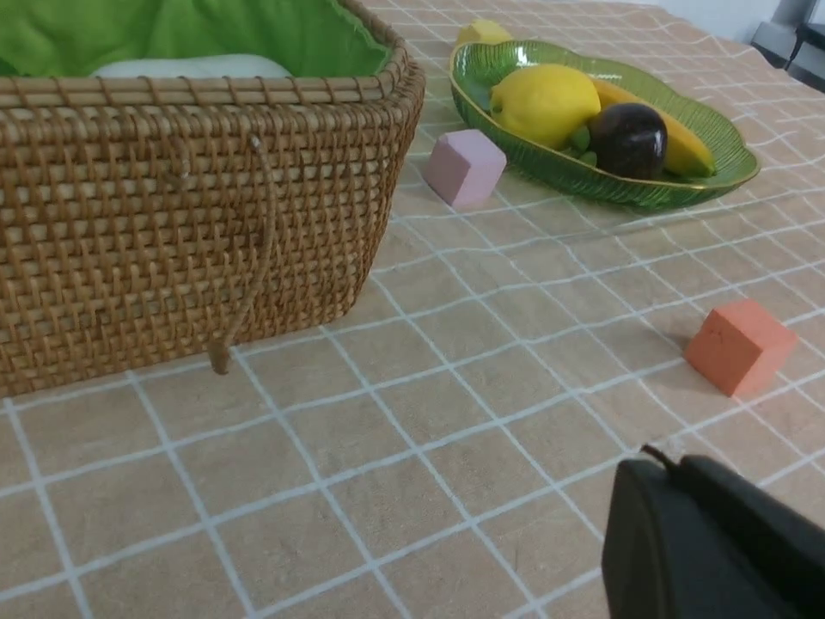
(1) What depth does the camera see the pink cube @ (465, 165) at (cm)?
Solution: About 49.1 centimetres.
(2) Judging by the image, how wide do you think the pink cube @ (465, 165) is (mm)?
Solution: About 48 millimetres.
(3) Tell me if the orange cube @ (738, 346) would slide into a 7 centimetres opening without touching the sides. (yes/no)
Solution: Yes.
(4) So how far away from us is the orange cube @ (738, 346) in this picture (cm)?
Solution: About 40.5 centimetres.
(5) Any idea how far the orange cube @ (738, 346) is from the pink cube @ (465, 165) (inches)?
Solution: About 7.6 inches.
